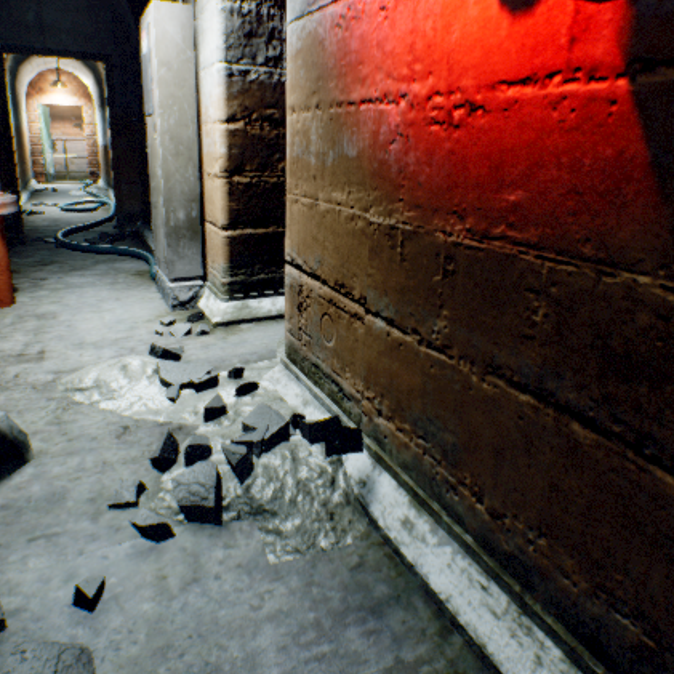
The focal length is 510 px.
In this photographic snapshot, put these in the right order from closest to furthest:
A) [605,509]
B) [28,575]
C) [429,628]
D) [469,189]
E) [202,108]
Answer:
[605,509]
[469,189]
[429,628]
[28,575]
[202,108]

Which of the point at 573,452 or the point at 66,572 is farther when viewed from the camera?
the point at 66,572

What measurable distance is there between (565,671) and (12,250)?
595 centimetres

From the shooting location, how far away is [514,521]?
1232 mm

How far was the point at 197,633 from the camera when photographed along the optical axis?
4.31 feet

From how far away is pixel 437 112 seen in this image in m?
1.22

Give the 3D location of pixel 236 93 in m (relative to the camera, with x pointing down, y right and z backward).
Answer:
(-1.48, -0.61, -2.92)

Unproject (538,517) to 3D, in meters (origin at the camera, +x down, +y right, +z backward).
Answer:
(0.38, 0.43, -1.16)

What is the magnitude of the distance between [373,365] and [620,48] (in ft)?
3.66

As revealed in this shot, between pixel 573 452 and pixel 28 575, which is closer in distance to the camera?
pixel 573 452

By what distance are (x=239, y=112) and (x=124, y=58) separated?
13.9 ft

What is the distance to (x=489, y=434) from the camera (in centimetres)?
126

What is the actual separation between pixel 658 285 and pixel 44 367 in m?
2.73

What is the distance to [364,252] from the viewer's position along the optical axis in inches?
64.7

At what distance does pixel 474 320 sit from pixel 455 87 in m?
0.56

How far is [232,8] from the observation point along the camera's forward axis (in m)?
2.75

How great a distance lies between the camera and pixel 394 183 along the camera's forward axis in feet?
4.70

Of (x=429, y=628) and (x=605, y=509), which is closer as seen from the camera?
(x=605, y=509)

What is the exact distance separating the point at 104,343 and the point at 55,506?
1.45 metres

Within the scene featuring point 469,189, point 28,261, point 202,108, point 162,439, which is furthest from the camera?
point 28,261

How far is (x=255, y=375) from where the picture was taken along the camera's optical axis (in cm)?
256

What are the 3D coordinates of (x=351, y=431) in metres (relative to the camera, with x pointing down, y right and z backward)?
(0.30, 0.05, -1.73)

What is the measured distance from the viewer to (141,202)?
6587 millimetres
